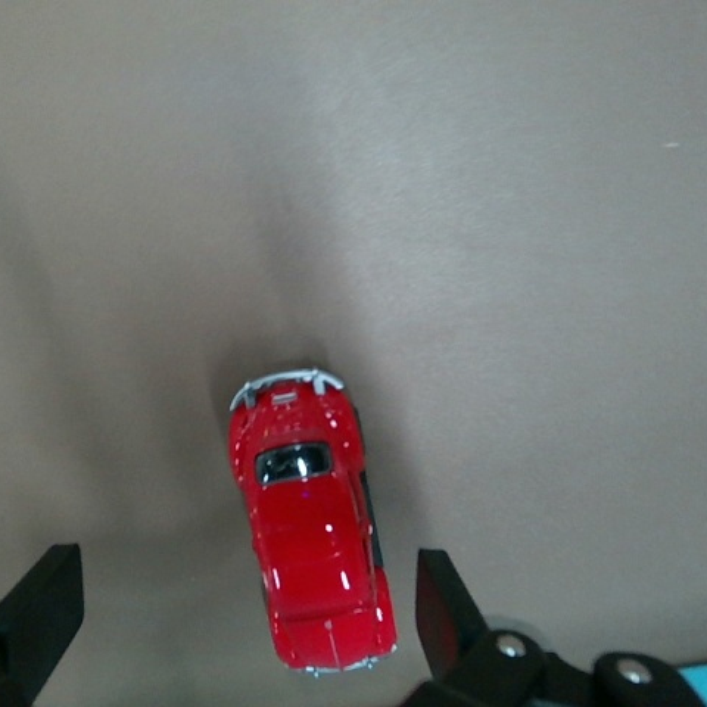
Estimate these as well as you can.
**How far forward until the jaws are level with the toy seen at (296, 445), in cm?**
1.3

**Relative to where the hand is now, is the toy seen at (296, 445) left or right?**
right

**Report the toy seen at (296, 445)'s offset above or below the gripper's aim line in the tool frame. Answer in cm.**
up: 3.1

